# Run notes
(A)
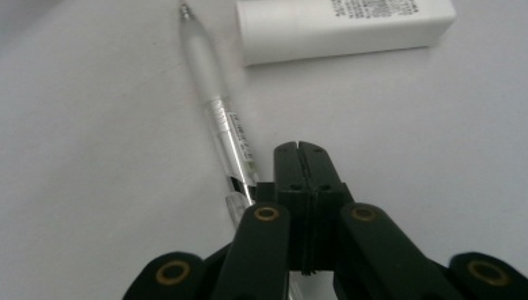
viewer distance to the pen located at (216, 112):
5 in
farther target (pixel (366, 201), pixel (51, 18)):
Pixel (51, 18)
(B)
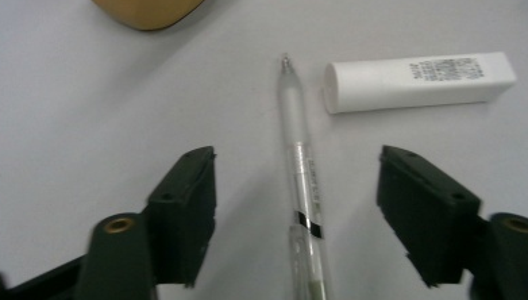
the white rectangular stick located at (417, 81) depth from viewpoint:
5 in
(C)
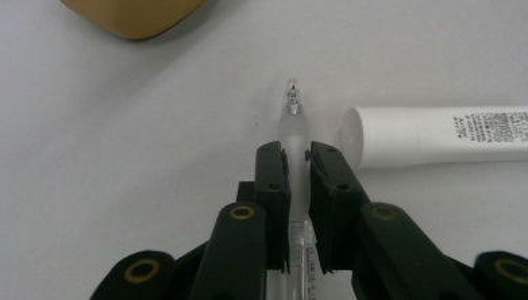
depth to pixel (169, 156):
5 in
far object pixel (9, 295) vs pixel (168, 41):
Pixel (168, 41)
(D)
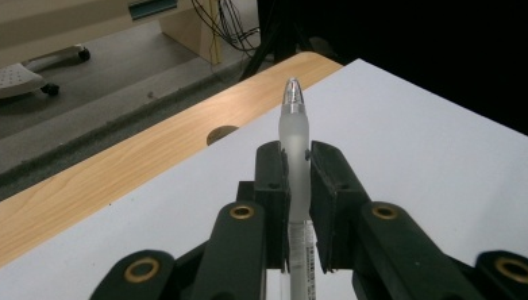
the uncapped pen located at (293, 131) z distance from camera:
4 in
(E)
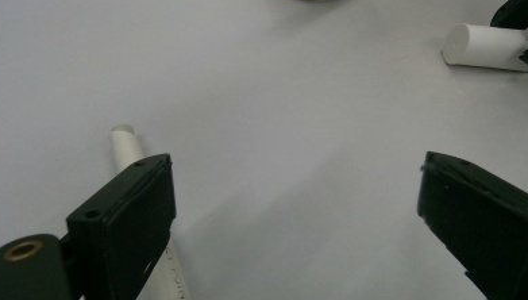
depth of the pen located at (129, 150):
5 in
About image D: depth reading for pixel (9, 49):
40 in
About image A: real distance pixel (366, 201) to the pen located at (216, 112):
3 in
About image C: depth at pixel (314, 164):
4 in
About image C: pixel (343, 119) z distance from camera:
5 in
